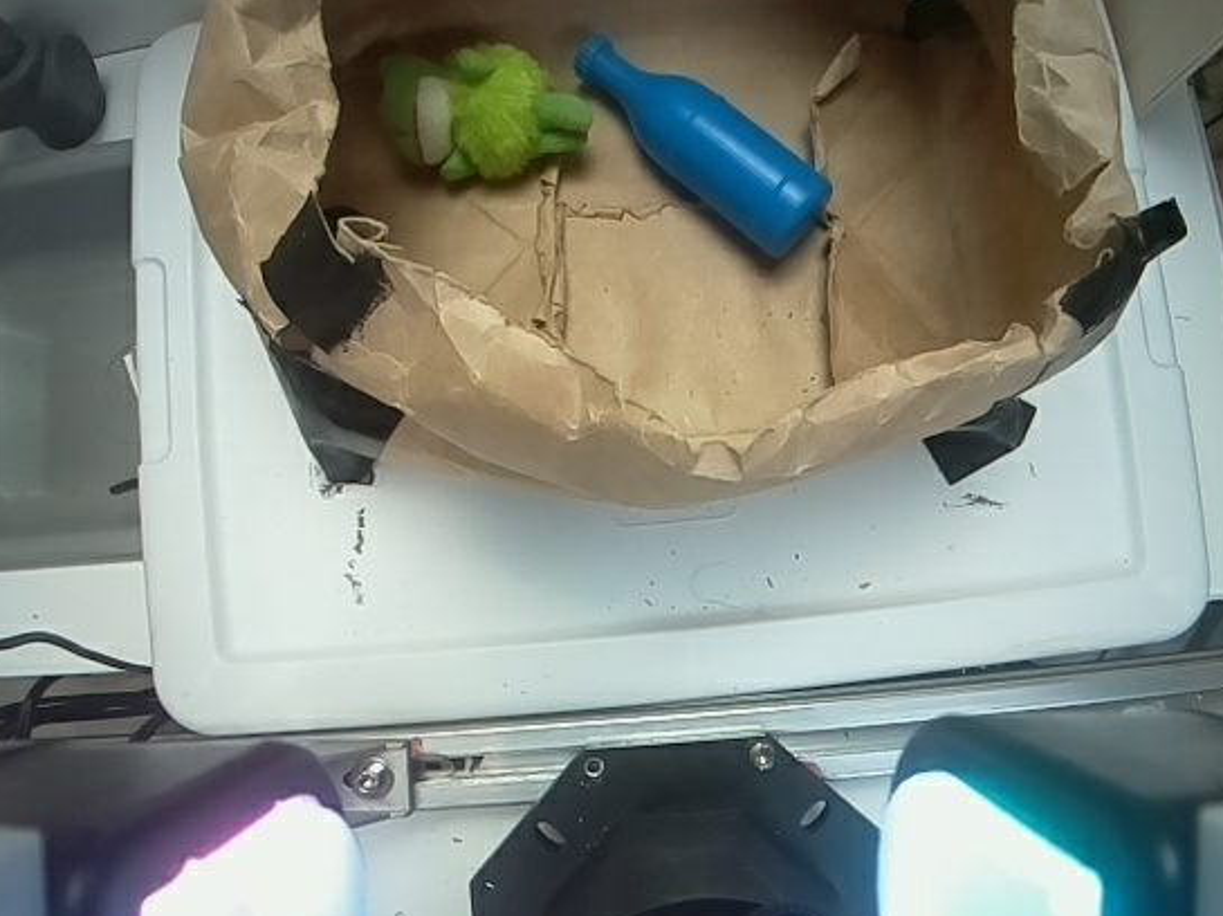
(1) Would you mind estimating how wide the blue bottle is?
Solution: Approx. 3.2 cm
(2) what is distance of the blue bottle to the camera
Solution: Approx. 26.6 cm
